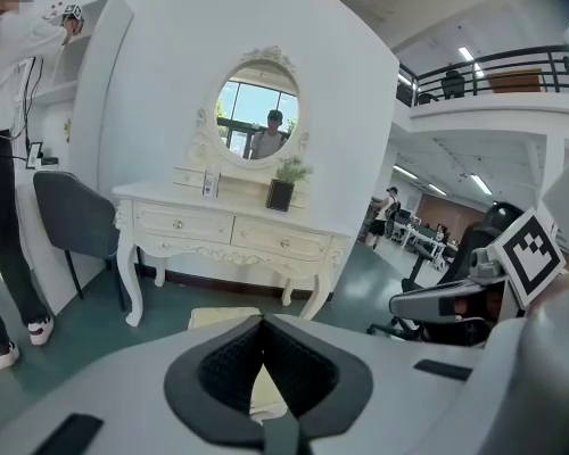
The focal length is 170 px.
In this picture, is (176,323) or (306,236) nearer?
(306,236)

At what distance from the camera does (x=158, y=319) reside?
2.544ft

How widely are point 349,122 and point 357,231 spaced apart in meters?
0.759

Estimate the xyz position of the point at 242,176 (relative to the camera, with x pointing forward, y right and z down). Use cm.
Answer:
(84.5, -20.8, -26.2)

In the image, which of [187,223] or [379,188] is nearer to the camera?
[187,223]

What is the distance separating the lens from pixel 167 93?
2.194 ft

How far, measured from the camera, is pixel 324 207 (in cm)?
111.5

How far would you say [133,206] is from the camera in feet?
1.588

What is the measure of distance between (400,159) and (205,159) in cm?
518.1

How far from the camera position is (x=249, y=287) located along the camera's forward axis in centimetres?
122.8

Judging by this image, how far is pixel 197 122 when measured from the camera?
0.754 meters

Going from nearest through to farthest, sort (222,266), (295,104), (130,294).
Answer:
(130,294)
(295,104)
(222,266)

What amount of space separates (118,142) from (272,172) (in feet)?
3.135

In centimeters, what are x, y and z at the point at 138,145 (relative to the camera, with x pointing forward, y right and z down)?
(71.9, -81.7, -49.3)

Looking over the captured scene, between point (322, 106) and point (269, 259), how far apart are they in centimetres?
89.5

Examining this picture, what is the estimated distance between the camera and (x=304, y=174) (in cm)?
73.4

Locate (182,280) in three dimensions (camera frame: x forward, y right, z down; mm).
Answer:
(1088, -738, 393)

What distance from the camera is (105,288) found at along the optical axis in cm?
74.0

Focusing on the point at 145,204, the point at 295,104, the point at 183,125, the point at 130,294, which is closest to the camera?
the point at 145,204

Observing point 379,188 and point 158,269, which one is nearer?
point 158,269

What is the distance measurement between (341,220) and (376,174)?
1.343ft

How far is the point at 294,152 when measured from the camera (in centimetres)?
92.8

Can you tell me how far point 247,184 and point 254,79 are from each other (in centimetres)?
60.4
